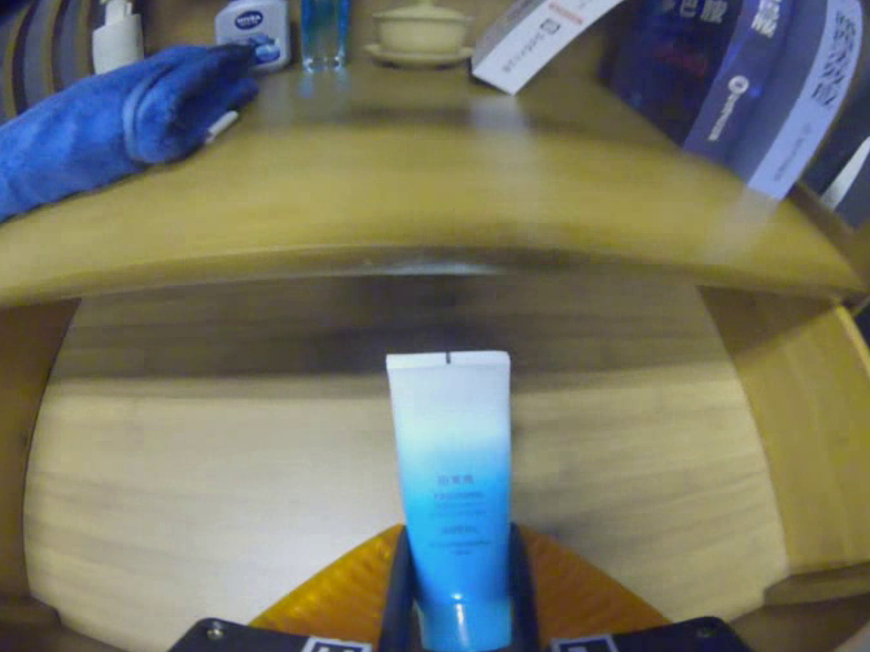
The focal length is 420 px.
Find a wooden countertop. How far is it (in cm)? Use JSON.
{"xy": [429, 201], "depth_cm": 12.8}
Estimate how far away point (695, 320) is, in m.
0.272
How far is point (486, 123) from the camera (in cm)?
17.3
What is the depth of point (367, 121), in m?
0.163
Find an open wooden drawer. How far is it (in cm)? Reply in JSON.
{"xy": [170, 500], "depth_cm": 17.1}
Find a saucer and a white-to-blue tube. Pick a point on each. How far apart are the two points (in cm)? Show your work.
Saucer: at (422, 60), depth: about 22.3 cm
White-to-blue tube: at (450, 488), depth: about 11.7 cm
Gap in the image plane: about 30.0 cm
Depth gap = 22.3 - 11.7 = 10.6 cm
Straight-line distance = sqrt(gap in the image plane^2 + depth gap^2) = sqrt(30.0^2 + 10.6^2) = 31.8 cm
